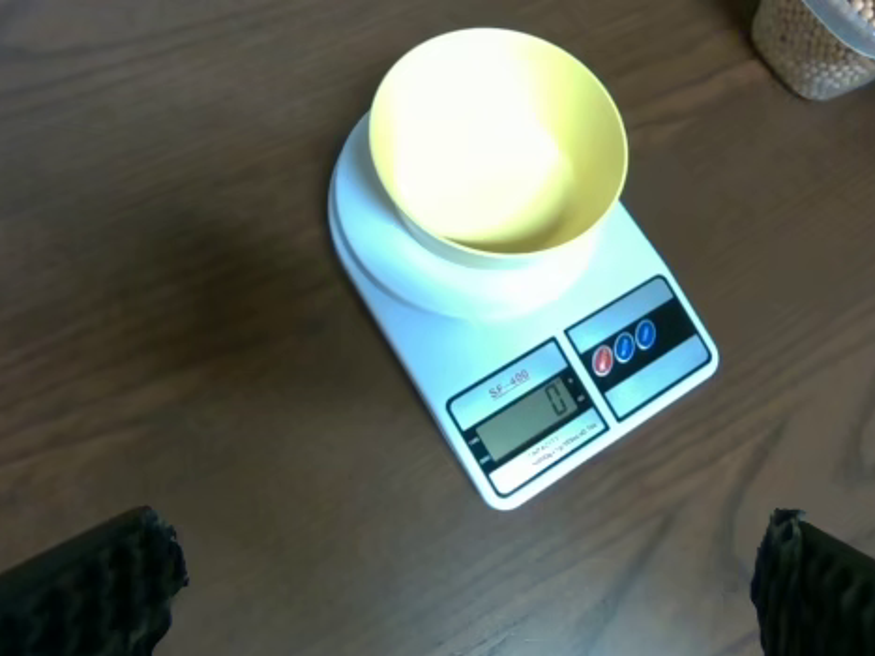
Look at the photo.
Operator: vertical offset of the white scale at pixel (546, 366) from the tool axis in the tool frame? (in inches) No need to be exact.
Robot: 3 in down
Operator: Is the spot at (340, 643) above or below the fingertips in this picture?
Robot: below
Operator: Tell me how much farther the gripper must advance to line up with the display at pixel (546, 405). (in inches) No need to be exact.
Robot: 8 in
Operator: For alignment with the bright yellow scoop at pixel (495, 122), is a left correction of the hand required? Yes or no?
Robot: no
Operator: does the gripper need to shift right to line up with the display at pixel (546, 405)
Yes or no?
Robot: yes
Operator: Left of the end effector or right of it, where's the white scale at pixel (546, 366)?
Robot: right
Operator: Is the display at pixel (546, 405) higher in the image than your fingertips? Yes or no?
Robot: yes
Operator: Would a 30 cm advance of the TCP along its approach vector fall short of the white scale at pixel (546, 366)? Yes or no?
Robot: no
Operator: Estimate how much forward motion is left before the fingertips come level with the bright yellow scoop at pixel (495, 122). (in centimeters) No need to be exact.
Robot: 27 cm
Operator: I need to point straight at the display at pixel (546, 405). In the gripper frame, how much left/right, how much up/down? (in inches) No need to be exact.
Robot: 1 in right, 4 in down
